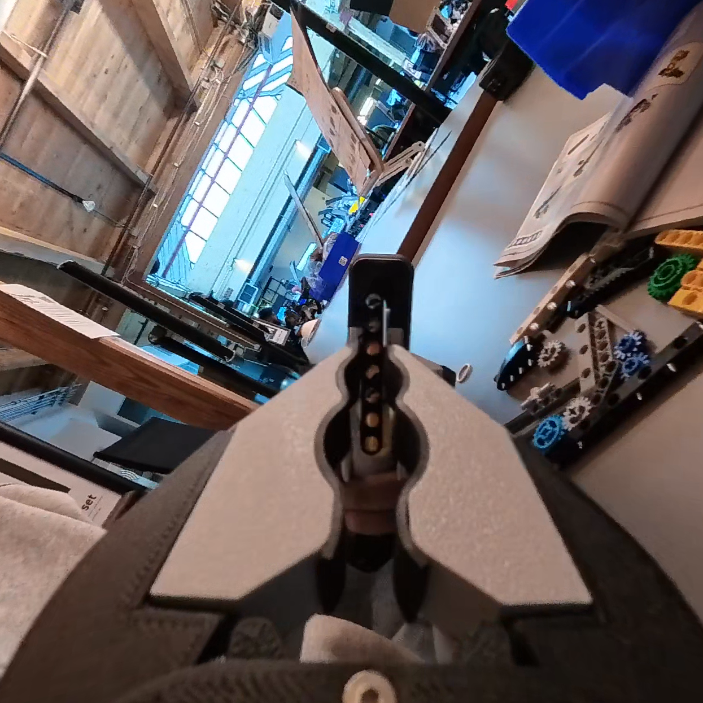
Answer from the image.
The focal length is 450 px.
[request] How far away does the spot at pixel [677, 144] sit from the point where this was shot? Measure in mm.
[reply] 229
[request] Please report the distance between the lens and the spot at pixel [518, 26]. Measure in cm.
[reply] 30.6
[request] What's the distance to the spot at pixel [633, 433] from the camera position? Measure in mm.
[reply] 173
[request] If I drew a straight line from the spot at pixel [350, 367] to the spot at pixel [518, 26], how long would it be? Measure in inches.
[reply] 11.9
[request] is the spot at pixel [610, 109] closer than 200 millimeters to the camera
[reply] no
